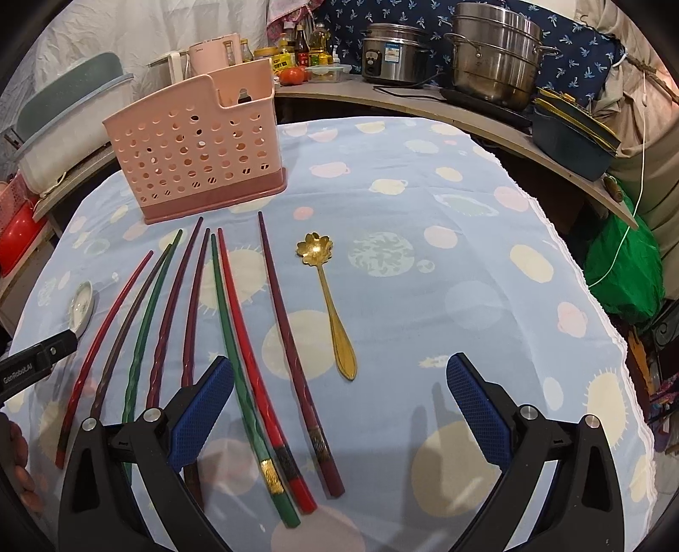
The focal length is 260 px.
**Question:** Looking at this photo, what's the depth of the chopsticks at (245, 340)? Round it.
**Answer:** 16 centimetres

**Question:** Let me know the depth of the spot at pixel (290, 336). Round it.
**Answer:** 16 centimetres

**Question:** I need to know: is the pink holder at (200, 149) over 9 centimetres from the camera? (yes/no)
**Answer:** yes

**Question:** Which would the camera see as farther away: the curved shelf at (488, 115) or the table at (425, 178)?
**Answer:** the curved shelf

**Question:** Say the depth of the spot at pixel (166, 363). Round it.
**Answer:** 15 centimetres

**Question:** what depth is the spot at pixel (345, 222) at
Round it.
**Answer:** 23 centimetres

